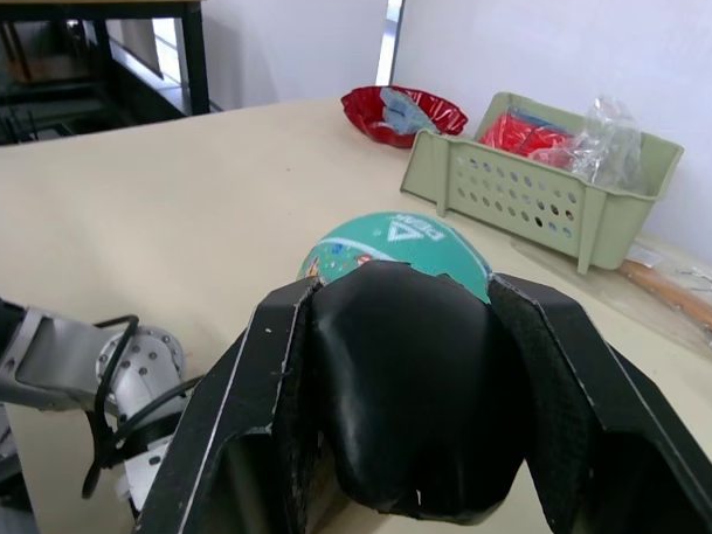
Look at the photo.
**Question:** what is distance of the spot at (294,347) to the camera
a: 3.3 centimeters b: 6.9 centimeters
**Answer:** b

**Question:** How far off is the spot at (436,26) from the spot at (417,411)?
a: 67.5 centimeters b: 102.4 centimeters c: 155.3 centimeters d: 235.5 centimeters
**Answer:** b

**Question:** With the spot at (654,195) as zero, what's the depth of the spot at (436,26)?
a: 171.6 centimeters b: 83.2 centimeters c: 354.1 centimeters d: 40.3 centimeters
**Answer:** d

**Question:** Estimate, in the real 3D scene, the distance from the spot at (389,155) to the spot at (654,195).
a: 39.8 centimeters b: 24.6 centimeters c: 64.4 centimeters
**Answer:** a

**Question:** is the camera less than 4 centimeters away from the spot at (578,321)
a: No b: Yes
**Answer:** a

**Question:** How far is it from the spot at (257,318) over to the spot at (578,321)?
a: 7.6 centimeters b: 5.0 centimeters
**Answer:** b

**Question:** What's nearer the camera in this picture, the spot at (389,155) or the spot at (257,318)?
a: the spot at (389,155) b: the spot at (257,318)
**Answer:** b

